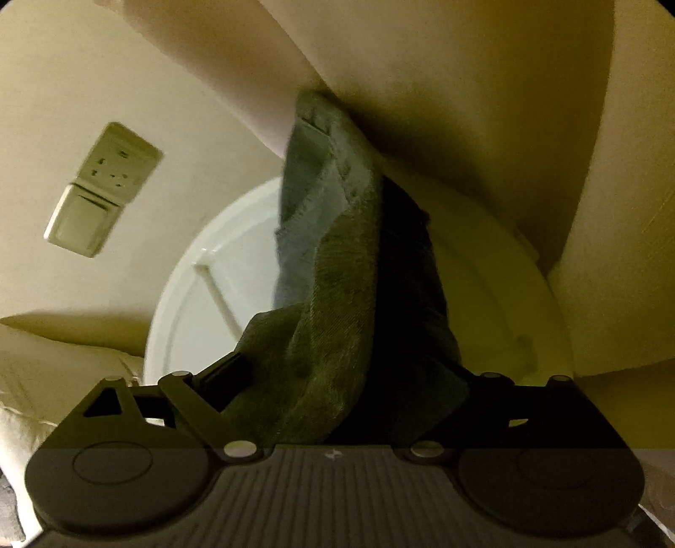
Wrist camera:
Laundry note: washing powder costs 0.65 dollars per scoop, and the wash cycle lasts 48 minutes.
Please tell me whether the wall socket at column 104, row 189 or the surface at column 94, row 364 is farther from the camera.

the surface at column 94, row 364

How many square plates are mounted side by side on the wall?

Two

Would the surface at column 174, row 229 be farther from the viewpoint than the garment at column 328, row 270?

yep

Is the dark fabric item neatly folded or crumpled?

Crumpled

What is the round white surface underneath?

The round white surface is under a dark piece of clothing.

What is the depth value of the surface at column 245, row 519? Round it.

4 cm

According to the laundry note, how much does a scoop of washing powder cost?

0.65 dollars

